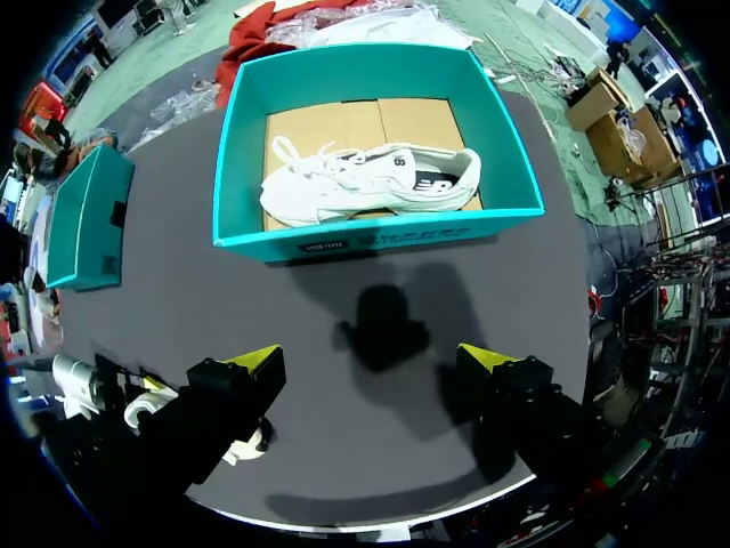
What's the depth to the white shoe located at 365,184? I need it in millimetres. Roughly 252 millimetres.
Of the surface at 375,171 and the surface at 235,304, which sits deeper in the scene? The surface at 235,304.
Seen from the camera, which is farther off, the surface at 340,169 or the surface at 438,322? The surface at 438,322.
